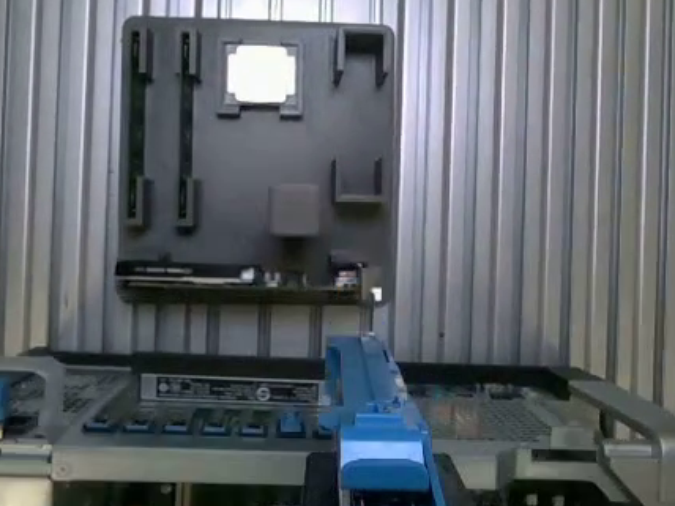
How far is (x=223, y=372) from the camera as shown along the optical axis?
0.46 metres

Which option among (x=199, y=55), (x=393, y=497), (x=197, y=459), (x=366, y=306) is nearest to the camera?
(x=393, y=497)

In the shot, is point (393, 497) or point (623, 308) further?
point (623, 308)

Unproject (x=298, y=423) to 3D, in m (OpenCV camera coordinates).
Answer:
(-0.022, 0.097, 0.358)

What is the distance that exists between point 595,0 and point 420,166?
20.0 cm

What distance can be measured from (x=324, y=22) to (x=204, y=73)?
9.9 cm

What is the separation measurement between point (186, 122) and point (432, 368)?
26.0cm

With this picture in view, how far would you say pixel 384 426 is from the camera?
0.441 ft

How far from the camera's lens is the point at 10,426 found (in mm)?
316

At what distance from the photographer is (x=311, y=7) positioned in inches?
18.75

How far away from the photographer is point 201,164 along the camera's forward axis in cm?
46.1

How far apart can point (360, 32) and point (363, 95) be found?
5.0cm

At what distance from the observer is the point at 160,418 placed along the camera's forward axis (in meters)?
0.36

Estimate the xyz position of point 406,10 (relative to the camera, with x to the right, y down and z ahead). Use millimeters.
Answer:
(54, -192, 483)

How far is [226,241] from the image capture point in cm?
46.2

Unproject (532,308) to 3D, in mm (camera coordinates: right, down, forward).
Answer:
(154, 43, 494)

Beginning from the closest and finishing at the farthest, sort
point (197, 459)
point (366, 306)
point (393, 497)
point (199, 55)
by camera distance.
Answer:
point (393, 497) < point (197, 459) < point (199, 55) < point (366, 306)

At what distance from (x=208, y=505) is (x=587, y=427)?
27.3 centimetres

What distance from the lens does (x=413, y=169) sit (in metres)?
0.48

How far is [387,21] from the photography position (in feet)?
1.58

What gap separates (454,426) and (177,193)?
25.2cm

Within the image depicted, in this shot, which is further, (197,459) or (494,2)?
(494,2)

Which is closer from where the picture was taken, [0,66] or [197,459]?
[197,459]
